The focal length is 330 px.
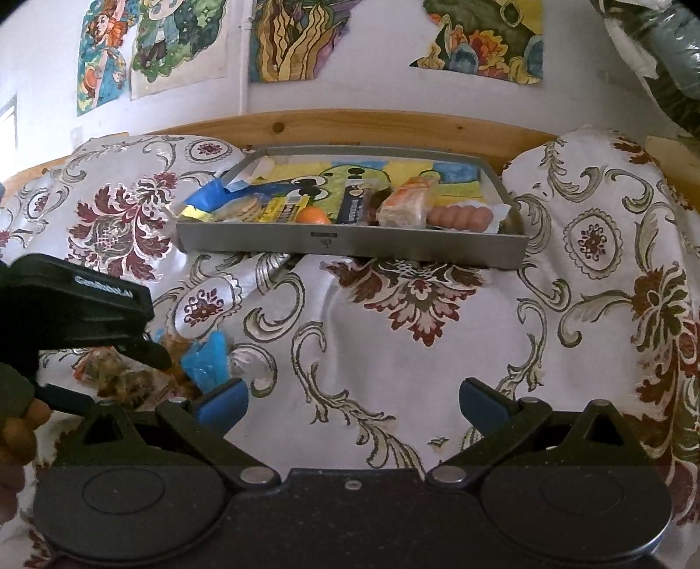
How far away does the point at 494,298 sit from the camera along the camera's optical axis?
0.245 m

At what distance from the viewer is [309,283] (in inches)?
10.59

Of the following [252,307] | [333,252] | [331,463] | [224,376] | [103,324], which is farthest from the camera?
[333,252]

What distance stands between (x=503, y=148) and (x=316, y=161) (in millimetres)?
292

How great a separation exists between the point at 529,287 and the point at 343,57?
0.479 m

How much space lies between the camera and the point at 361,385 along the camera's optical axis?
8.93 inches

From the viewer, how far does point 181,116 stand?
1.708 feet

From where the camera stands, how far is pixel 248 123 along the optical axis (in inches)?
18.19

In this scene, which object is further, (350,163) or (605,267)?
(350,163)

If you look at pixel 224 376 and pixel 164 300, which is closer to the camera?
pixel 224 376

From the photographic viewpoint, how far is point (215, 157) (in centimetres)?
40.2

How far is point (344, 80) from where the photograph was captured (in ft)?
1.535

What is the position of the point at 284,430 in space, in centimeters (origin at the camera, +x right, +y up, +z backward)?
(-4.6, -8.6, -20.4)

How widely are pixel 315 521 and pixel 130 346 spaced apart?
0.535ft

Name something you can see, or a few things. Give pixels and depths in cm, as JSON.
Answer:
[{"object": "gray tray", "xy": [350, 245], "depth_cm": 28.7}]

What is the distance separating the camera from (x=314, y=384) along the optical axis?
0.751ft

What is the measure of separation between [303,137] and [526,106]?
38.9cm

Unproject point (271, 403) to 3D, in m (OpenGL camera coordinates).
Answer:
(-0.058, -0.071, -0.218)
